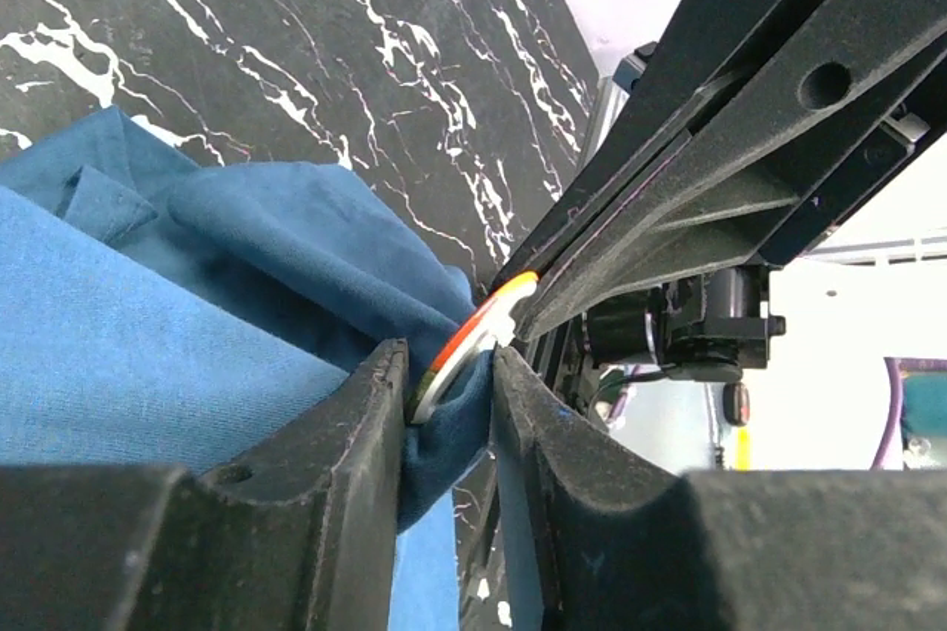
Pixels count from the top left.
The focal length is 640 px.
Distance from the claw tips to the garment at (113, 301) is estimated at 76 mm.
